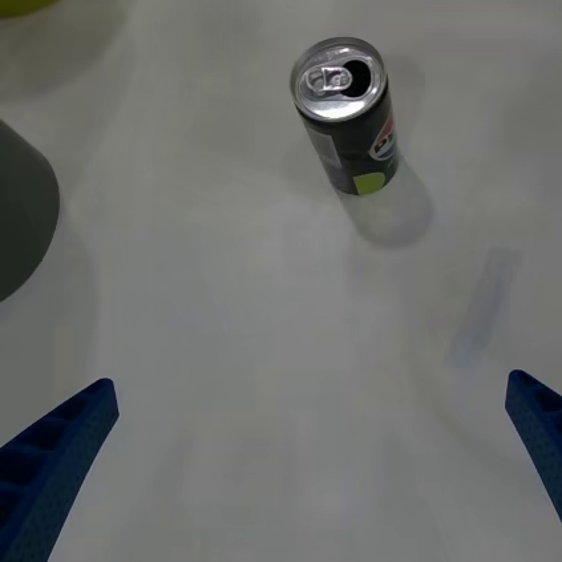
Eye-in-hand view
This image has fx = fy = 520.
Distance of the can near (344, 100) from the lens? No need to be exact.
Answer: ~27 cm
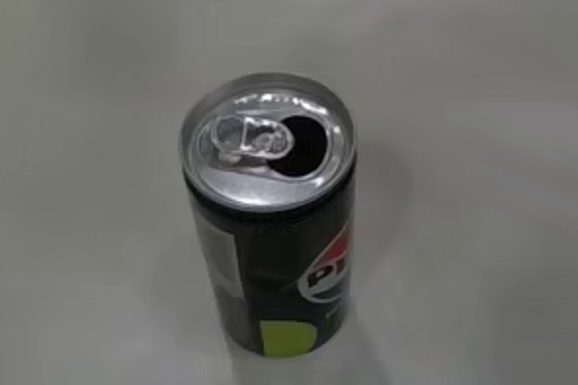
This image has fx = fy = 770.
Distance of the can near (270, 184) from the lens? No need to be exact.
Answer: ~22 cm
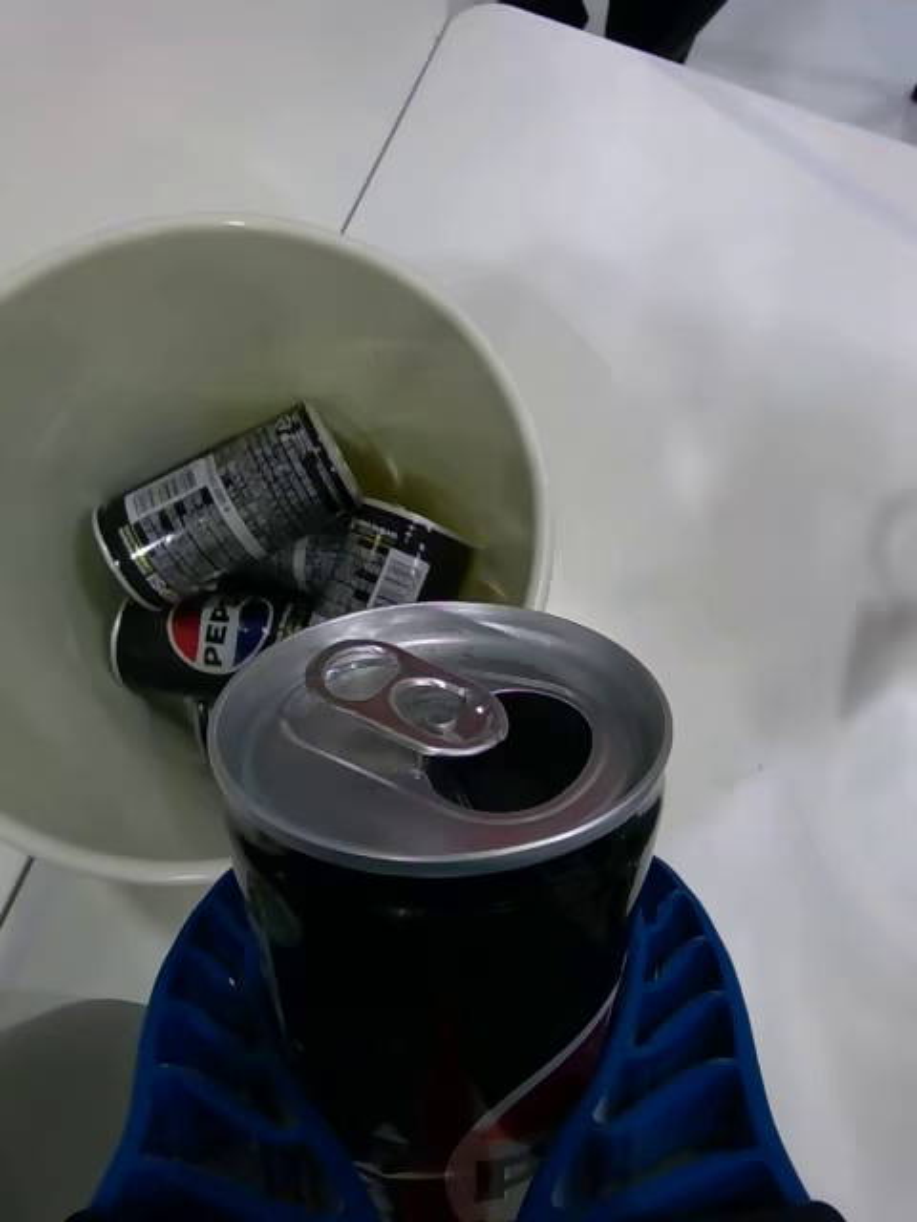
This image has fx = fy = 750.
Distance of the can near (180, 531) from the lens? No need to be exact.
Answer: ~31 cm
